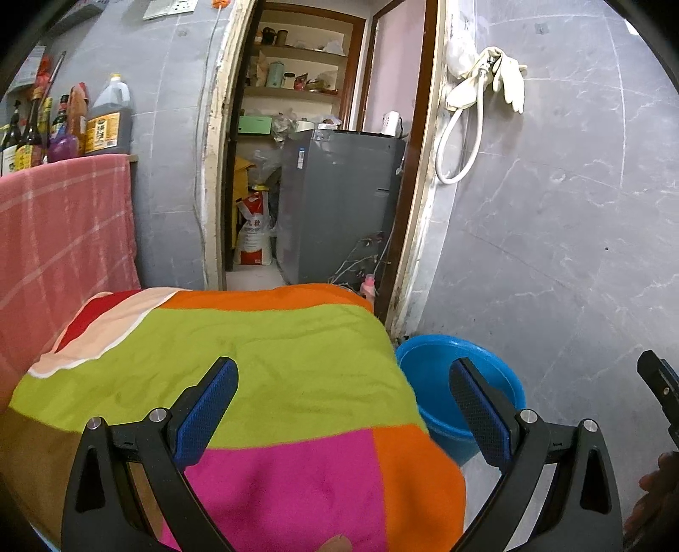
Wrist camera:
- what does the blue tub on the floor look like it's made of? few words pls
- smooth plastic
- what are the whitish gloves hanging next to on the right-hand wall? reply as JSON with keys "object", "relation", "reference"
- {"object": "whitish gloves", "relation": "next to", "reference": "white hose"}
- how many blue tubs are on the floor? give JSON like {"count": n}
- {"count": 1}
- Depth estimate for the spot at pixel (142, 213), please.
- About 0.562m from the camera.
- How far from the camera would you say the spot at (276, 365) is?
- About 0.271m from the camera.
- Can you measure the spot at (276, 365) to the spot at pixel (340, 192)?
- Straight line: 1.014m.
